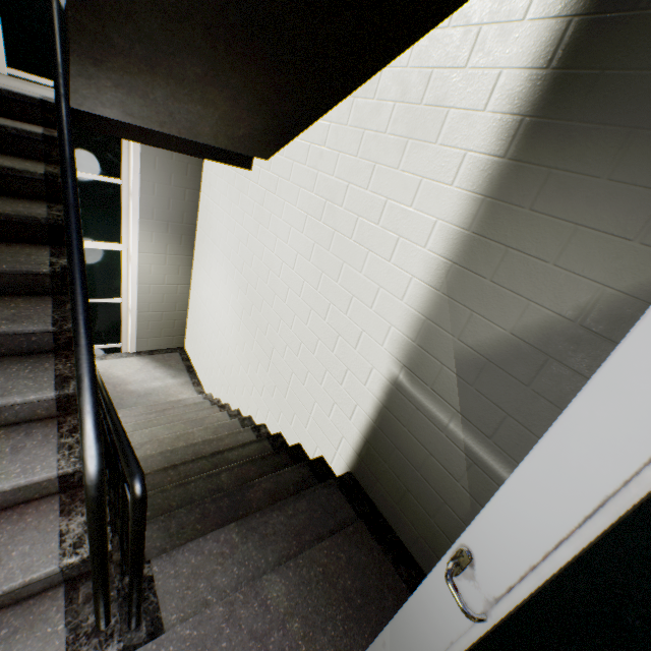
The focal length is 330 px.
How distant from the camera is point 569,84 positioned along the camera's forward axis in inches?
49.6

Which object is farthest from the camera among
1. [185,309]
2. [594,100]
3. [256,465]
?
[185,309]

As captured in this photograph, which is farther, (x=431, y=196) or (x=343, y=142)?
(x=343, y=142)

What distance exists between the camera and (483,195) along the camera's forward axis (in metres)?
1.54

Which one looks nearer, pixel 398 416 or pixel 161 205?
pixel 398 416

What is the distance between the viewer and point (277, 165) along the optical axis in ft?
9.87

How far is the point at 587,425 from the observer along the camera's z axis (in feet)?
2.50

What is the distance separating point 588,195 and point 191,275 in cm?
519

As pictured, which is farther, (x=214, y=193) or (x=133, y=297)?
(x=133, y=297)

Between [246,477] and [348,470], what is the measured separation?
80cm

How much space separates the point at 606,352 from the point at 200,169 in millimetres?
4947

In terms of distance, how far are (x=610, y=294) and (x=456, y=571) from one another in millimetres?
1113

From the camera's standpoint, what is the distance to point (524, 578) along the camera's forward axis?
2.80ft

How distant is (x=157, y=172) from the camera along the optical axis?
432 centimetres

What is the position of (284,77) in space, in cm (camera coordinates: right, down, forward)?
(-26, -153, 202)

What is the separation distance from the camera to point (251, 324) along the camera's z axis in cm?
365

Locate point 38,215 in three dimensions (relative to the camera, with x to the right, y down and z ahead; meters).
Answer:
(-1.62, -0.62, 1.83)

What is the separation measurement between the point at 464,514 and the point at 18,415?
87.4 inches

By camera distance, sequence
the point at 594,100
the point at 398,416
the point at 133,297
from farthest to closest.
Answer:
the point at 133,297, the point at 398,416, the point at 594,100

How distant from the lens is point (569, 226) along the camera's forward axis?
4.23 feet

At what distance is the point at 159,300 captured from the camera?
207 inches

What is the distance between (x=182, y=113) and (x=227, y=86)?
0.48 meters

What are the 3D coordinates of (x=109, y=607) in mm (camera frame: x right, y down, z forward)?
(-805, 1052, 1213)
